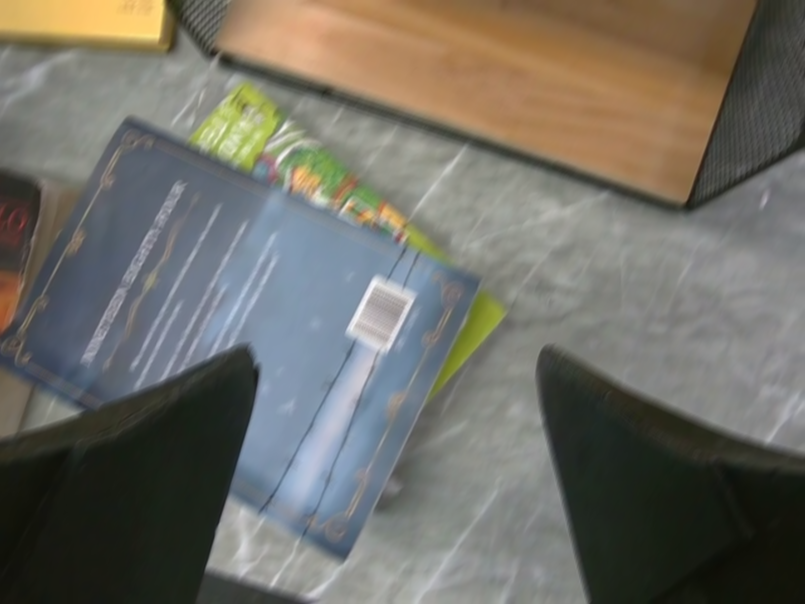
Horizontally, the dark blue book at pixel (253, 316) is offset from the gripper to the left.
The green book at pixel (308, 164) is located 162 millimetres from the end effector's fingertips.
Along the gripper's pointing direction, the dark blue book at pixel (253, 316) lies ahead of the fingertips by 69 millimetres.
